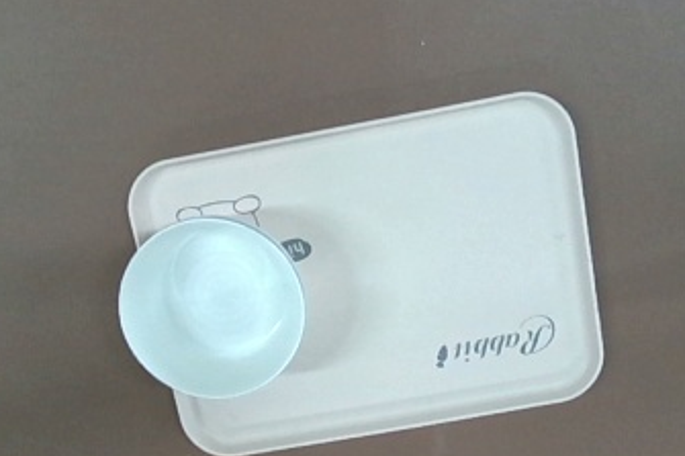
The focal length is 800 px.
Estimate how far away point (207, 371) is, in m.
0.537
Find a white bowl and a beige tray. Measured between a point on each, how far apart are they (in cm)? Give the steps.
White bowl: pixel (211, 303), depth ≈ 54.8 cm
Beige tray: pixel (475, 228), depth ≈ 54.6 cm
Gap across the image ≈ 18.9 cm
Depth gap = 54.8 − 54.6 = 0.2 cm
Distance = √(gap across the image² + depth gap²) = √(18.9² + 0.2²) = 18.9 cm
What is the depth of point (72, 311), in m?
0.568
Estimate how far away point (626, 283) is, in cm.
55.4
